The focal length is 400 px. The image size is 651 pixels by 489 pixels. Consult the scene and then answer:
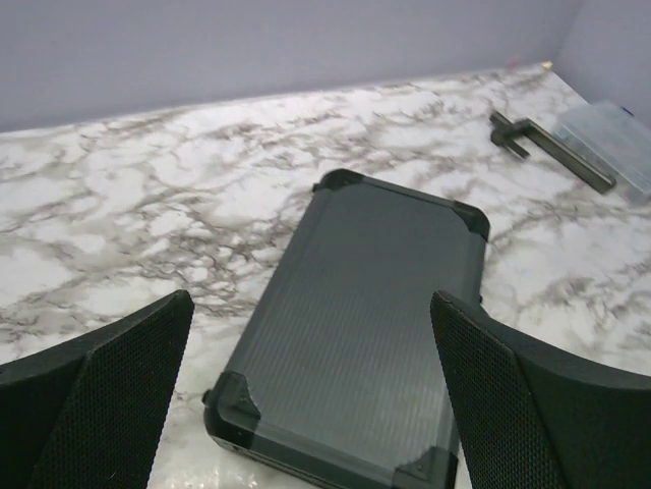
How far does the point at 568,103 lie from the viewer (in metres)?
0.809

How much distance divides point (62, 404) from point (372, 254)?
36.1 cm

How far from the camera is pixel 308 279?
40.0 centimetres

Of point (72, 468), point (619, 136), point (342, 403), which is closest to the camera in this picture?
point (72, 468)

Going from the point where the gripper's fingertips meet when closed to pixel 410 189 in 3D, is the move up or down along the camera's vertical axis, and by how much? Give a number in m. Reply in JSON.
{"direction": "up", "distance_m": 0.091}

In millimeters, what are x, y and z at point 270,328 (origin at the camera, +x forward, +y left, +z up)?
(366, 54, -72)

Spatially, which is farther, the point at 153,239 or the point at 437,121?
the point at 437,121

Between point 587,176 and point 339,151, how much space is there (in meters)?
0.420

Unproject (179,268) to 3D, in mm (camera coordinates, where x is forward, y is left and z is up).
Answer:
(508, 191, -24)

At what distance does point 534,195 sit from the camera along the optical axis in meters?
0.641

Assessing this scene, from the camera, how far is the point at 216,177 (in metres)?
0.607

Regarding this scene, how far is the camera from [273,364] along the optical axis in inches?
13.67

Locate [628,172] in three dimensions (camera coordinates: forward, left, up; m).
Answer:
(0.642, -0.488, 0.125)

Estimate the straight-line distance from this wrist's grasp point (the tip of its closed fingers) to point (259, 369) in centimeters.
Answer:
21.9

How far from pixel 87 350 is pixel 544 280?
0.575 meters

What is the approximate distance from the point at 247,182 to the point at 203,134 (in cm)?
13.5

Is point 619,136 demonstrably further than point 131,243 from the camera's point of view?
Yes

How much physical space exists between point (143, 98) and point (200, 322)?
1.411ft

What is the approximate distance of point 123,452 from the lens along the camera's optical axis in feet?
0.331

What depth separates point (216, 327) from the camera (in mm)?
467

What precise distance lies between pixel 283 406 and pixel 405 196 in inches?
10.83

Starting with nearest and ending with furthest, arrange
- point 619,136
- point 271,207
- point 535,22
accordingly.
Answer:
point 271,207, point 619,136, point 535,22

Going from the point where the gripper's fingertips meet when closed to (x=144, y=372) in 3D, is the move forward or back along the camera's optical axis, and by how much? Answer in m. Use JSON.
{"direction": "back", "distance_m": 0.037}

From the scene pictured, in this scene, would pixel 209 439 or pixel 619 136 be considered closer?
pixel 209 439

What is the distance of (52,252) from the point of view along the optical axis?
1.664 ft

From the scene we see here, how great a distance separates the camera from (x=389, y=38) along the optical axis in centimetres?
73.4

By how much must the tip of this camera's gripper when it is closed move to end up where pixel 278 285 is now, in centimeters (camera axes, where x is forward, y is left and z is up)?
(24.4, 4.3, -1.7)
